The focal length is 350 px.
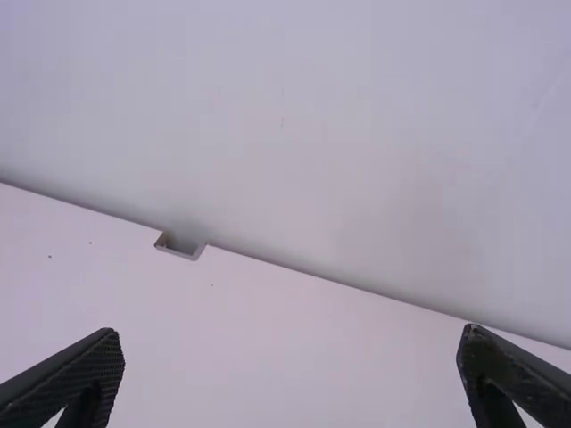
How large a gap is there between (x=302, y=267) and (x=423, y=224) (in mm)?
178

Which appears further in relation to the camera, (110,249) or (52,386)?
(110,249)

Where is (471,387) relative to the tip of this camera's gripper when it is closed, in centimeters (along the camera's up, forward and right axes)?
(-0.8, -0.7, 4.6)

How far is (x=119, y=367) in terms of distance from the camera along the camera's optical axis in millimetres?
94

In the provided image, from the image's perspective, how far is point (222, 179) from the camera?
42.1cm

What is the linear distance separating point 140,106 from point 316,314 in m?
0.314

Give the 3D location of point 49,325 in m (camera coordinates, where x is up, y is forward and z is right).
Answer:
(-0.118, 0.381, -0.261)

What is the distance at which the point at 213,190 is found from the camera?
1.439 feet

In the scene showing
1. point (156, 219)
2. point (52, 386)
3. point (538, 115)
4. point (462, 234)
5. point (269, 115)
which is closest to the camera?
point (52, 386)

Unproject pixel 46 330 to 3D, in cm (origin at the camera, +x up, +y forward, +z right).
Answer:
(-12.2, 37.6, -26.1)

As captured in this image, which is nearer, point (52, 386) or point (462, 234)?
point (52, 386)

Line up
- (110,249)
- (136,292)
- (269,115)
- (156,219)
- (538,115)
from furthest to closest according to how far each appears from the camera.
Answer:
(156,219) → (110,249) → (136,292) → (269,115) → (538,115)

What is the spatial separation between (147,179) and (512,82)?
1.343ft

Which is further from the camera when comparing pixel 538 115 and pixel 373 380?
pixel 373 380

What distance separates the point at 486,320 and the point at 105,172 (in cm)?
54.7

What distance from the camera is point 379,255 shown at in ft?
1.420

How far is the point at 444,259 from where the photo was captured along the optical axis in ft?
1.335

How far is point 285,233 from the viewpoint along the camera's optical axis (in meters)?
0.453

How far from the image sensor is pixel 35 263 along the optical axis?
433 millimetres

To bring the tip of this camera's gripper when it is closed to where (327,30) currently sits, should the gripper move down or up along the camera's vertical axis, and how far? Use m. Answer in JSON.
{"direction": "up", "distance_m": 0.186}

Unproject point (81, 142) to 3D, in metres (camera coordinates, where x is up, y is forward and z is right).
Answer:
(0.098, 0.448, -0.265)

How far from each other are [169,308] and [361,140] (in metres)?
0.288

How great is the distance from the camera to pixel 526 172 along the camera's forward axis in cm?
31.1

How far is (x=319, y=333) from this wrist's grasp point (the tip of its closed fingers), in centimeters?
33.3

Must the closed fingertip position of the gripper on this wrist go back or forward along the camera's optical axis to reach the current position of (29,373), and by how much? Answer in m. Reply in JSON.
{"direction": "back", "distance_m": 0.027}

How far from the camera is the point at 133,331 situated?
38.6 cm

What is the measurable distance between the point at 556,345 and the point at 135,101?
23.37 inches
